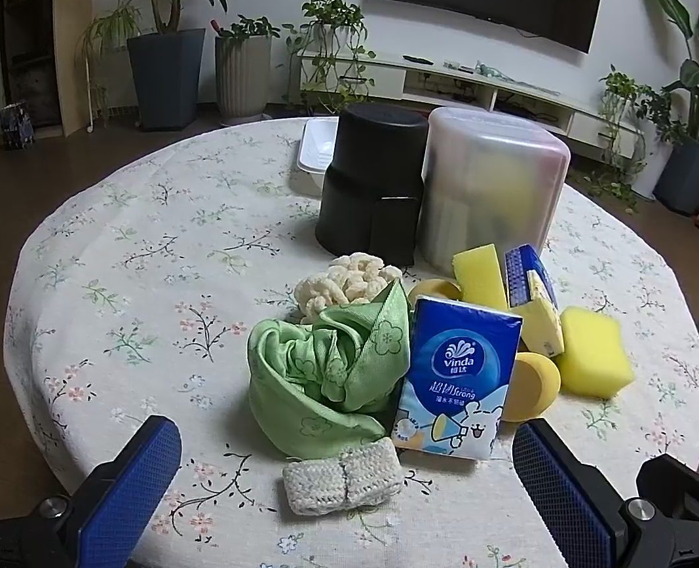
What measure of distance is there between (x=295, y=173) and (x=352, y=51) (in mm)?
1636

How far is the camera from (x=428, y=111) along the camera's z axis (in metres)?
2.024

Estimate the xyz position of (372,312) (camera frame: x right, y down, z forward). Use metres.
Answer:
(0.010, 0.012, 0.175)

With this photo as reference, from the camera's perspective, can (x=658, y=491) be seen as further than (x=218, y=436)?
No

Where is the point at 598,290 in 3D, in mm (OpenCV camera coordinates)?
(239, 3, 336)

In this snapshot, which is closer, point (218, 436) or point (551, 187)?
point (218, 436)

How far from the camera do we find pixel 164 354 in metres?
0.225

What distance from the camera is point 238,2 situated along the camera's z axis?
1.687 metres

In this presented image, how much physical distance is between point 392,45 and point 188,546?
2.319 meters

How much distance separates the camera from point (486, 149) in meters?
0.258

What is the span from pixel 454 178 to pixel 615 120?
2331 mm

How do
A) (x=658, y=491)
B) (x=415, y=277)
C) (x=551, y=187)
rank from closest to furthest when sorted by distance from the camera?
(x=658, y=491) < (x=551, y=187) < (x=415, y=277)

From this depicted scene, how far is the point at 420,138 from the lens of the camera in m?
0.277

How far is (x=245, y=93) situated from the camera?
5.844 ft

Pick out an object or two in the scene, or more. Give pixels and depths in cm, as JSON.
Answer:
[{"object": "frosted plastic box", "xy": [489, 196], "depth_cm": 27.7}, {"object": "black container", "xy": [375, 190], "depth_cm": 28.9}, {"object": "standing blue tissue pack", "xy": [456, 377], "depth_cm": 17.9}, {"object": "green cloth", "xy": [325, 377], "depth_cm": 16.7}]

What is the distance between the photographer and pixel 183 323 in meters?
0.248

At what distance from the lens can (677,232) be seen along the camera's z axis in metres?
1.805

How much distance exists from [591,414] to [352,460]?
0.169 metres
